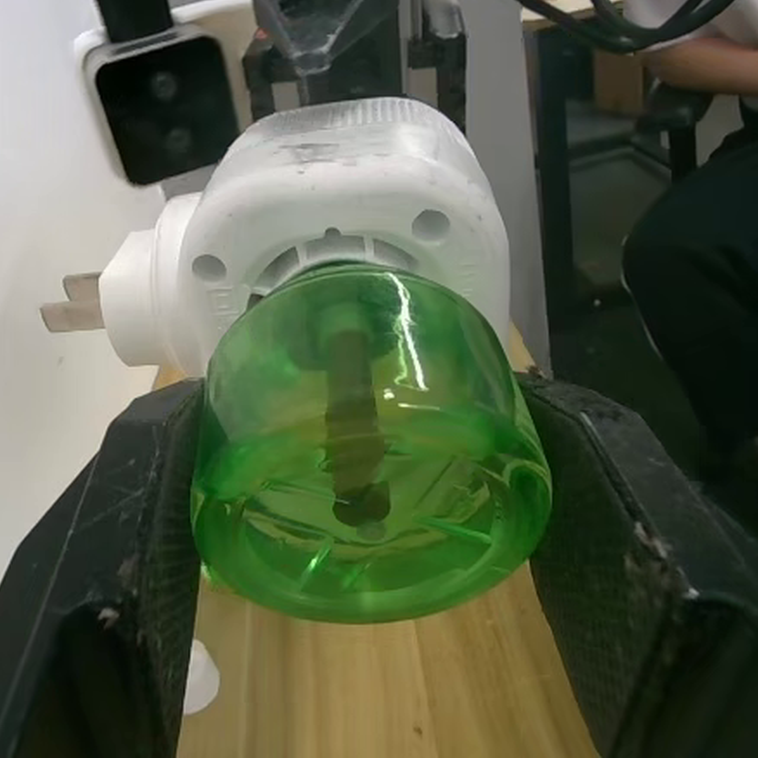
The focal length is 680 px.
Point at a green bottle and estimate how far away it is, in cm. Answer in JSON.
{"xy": [372, 481], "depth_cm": 7.6}
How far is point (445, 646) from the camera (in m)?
0.29
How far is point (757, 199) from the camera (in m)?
0.87
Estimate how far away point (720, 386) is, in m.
0.90
